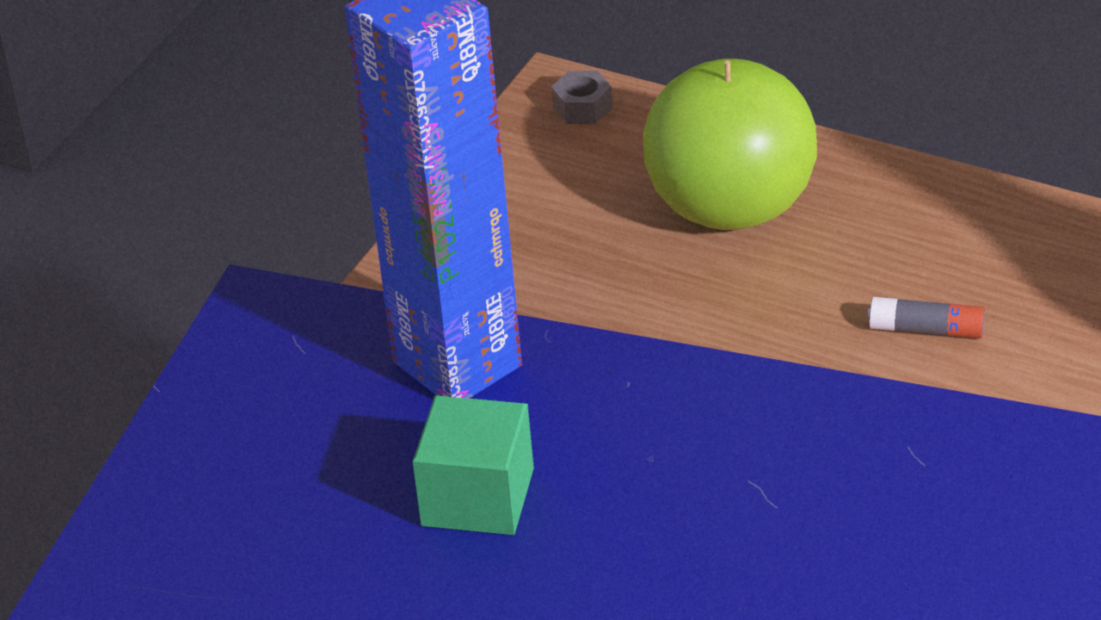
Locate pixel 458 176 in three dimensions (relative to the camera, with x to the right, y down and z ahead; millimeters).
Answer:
(-38, -56, 1218)

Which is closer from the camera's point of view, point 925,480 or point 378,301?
point 925,480

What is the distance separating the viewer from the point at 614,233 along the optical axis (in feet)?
4.516

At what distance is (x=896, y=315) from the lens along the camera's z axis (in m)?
1.303

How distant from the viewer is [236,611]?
1208 millimetres

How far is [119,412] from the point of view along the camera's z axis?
2341 mm

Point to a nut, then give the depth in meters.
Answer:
[581, 97], 1.435 meters

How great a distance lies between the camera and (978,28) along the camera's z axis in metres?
2.650

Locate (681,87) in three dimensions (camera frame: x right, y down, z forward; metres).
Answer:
(0.060, -0.102, 1.343)

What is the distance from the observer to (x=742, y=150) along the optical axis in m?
1.322

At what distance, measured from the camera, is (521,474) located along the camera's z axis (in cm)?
123.4

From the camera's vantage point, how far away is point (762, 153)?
1.324 meters

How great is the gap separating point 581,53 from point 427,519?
1465 mm

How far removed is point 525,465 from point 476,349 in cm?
6.8

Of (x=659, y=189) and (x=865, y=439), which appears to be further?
(x=659, y=189)

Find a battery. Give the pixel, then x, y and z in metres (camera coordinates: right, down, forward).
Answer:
[926, 317], at (0.167, 0.003, 1.300)

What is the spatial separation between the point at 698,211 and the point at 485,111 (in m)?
0.167

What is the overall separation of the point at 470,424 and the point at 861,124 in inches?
54.45

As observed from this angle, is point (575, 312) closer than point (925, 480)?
No
